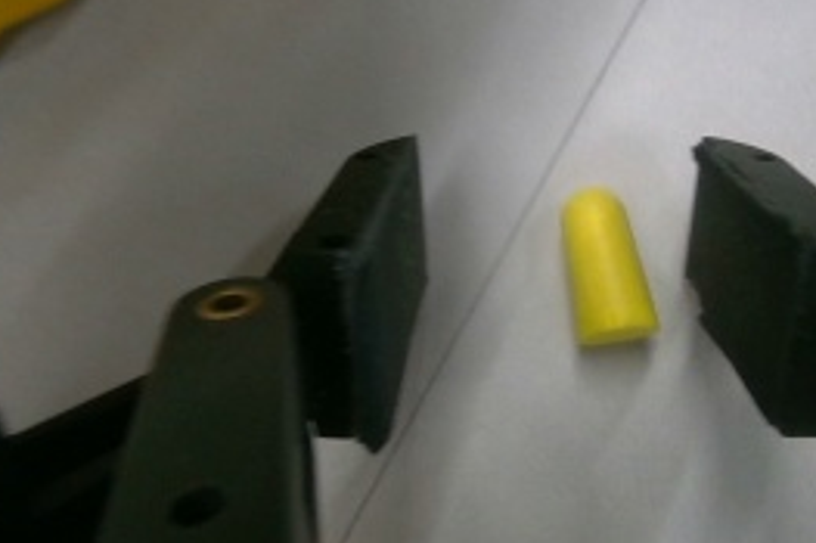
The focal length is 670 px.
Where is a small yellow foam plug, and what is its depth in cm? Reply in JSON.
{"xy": [609, 268], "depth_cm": 9.9}
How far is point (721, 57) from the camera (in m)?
0.12
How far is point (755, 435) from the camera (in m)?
0.10
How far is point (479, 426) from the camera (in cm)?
10.1
